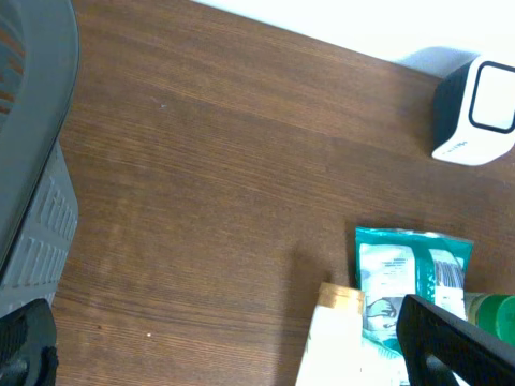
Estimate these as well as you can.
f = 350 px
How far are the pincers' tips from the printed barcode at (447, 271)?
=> 40.5 centimetres.
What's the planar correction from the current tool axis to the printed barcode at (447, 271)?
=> 25.5 centimetres right / 18.7 centimetres down.
